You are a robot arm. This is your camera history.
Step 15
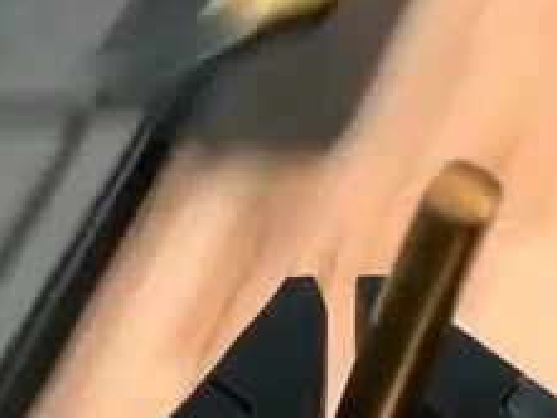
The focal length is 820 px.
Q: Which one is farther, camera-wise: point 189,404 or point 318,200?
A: point 318,200
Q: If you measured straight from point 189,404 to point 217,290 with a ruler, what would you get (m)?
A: 0.360
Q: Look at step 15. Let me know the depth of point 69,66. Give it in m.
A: 2.444
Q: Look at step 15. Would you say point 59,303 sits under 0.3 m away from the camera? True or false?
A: False
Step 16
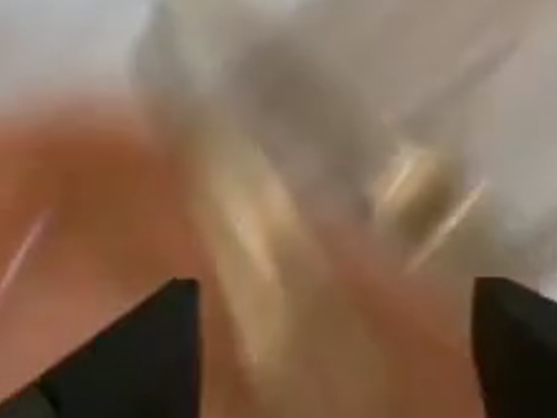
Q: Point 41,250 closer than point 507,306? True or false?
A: False
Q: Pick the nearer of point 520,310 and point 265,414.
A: point 520,310
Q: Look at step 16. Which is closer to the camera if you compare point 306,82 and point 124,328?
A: point 124,328
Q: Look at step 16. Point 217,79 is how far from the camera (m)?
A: 0.220
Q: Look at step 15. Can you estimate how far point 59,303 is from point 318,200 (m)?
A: 0.157
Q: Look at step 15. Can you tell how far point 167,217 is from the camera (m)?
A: 0.484
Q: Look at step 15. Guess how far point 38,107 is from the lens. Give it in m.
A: 2.385
